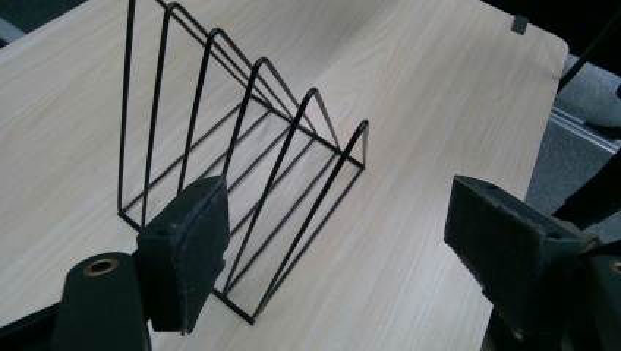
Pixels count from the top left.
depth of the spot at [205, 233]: 8 centimetres
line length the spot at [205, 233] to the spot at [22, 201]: 33 centimetres
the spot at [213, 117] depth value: 36 centimetres
